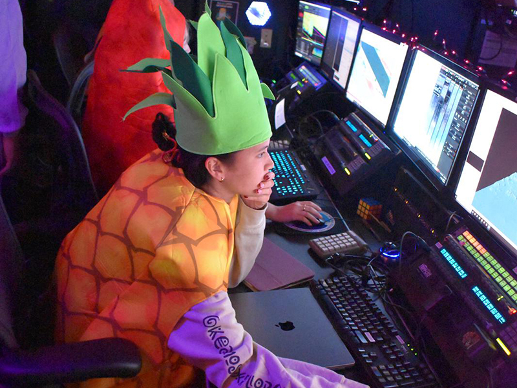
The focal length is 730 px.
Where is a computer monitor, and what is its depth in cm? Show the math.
Pixel: (433, 114)
Edge pixels: (433, 185), (437, 54)
Apparent size = sqrt((437 - 433)**2 + (185 - 54)**2) = 131 px
Actual size ~ 33.3 cm
Depth = focal length * actual size / apparent size = 730 * 33.3 / 131 = 185.6 cm
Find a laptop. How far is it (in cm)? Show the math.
Pixel: (291, 326)
Edge pixels: (231, 294), (353, 361)
Apparent size = sqrt((353 - 231)**2 + (361 - 294)**2) = 139 px
Actual size ~ 31.2 cm
Depth = focal length * actual size / apparent size = 730 * 31.2 / 139 = 163.9 cm
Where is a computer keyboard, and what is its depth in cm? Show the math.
Pixel: (338, 244)
Edge pixels: (310, 246), (365, 242)
Apparent size = sqrt((365 - 310)**2 + (246 - 242)**2) = 55 px
Actual size ~ 14.3 cm
Depth = focal length * actual size / apparent size = 730 * 14.3 / 55 = 189.8 cm
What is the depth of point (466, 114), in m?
1.709
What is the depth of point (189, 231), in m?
1.518
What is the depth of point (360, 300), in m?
1.705
